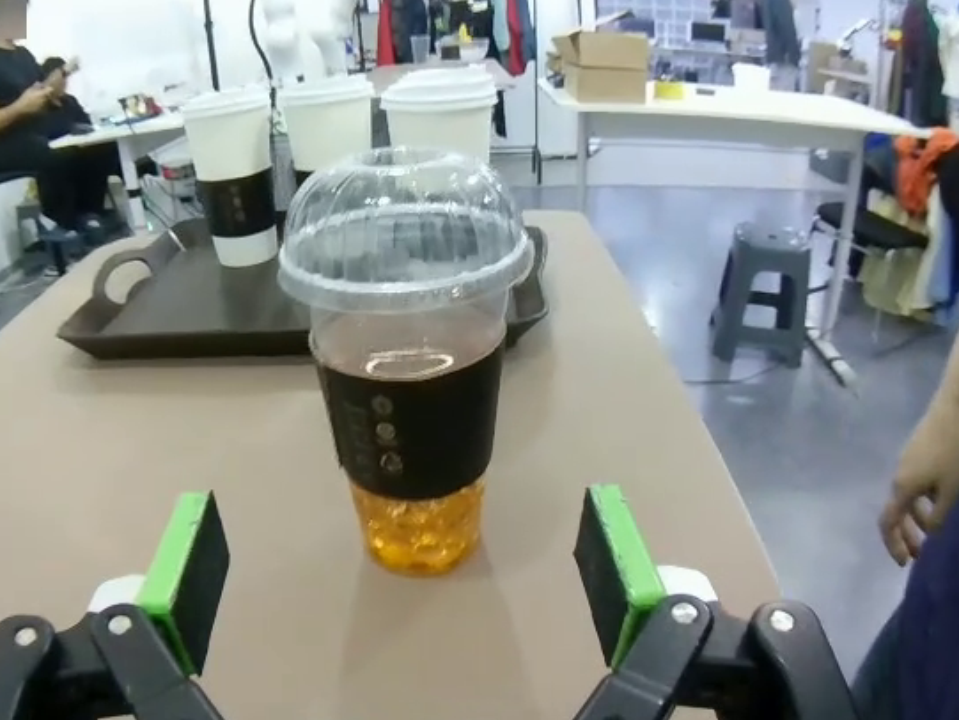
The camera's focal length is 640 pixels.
If a list named the lid at (396, 229) as the compact one and the stool at (761, 250) as the bulky one, would the list contain an error? Format: JSON
Answer: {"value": "no"}
If a printer prints this photo starting from its bottom edge, which of the lid at (396, 229) or the white cup at (438, 109) gets printed first? Format: JSON
Answer: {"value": "the lid"}
To grab the stool at (761, 250) from the side while staying clear of the lid at (396, 229), approach from its left or right side, camera's view? Format: JSON
Answer: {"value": "right"}
If a divider were set up midway between the white cup at (438, 109) and the stool at (761, 250), which compartment would the stool at (761, 250) end up in, from the camera's view: left or right? Format: JSON
Answer: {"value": "right"}
Treating the picture as a map oriented with south at the top, which is further south: the white cup at (438, 109) or the lid at (396, 229)? Format: JSON
Answer: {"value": "the white cup"}
